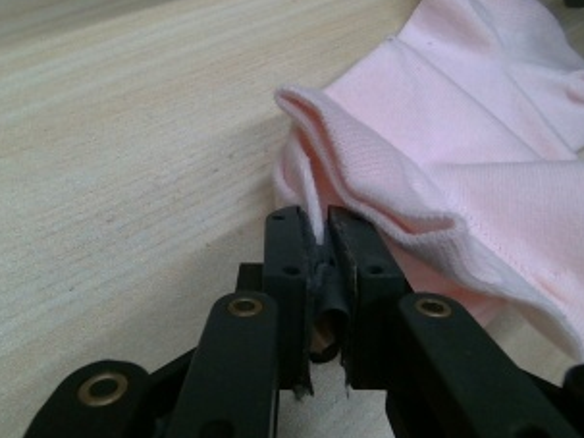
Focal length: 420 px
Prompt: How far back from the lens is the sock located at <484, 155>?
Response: Approx. 131 millimeters

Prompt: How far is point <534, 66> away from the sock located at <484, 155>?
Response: Approx. 76 millimeters

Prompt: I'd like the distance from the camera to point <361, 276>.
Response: Approx. 74 millimeters

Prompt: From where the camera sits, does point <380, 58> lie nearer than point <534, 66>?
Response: Yep

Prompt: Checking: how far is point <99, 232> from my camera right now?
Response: Approx. 103 millimeters

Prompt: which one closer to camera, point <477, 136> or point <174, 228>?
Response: Point <174, 228>

